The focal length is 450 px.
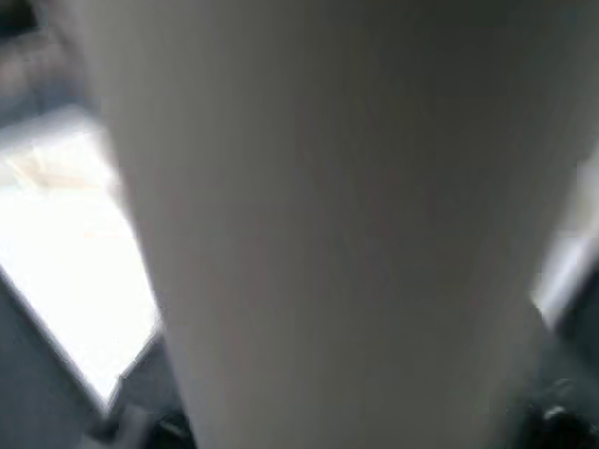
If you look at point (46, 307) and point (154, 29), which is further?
point (46, 307)

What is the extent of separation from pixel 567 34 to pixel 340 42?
1.7 cm

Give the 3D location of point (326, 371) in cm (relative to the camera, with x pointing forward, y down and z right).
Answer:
(4.9, 1.6, 0.3)

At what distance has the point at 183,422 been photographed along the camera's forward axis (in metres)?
0.061

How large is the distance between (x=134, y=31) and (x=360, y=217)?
0.079 feet

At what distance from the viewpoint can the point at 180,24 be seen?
3.4 centimetres

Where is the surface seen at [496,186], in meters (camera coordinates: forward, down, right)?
(0.038, -0.003, 0.017)

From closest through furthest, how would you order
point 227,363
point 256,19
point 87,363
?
1. point 256,19
2. point 227,363
3. point 87,363

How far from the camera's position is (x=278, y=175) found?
0.038 m

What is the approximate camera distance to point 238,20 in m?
0.032

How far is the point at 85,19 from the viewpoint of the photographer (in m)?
0.035

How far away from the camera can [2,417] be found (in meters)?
0.256

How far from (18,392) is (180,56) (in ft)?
1.002

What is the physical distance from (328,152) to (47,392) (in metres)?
0.296

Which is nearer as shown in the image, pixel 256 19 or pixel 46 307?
pixel 256 19

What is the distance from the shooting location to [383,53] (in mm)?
33

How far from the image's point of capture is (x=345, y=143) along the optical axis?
0.036 m

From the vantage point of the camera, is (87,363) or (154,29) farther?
(87,363)

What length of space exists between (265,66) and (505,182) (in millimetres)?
23

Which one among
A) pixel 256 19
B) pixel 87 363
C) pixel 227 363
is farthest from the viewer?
pixel 87 363

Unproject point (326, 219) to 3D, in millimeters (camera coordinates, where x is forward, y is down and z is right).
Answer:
(40, 0, 2)

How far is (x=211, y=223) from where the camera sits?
43 mm
